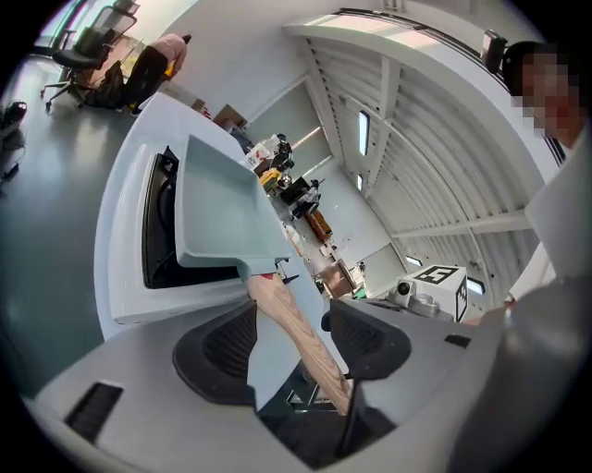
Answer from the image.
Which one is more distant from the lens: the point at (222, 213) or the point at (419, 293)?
point at (222, 213)
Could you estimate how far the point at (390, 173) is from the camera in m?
2.73
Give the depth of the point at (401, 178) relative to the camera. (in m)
2.44
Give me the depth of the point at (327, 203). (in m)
4.83
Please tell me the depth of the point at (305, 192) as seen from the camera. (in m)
4.60
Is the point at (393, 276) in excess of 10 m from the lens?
No
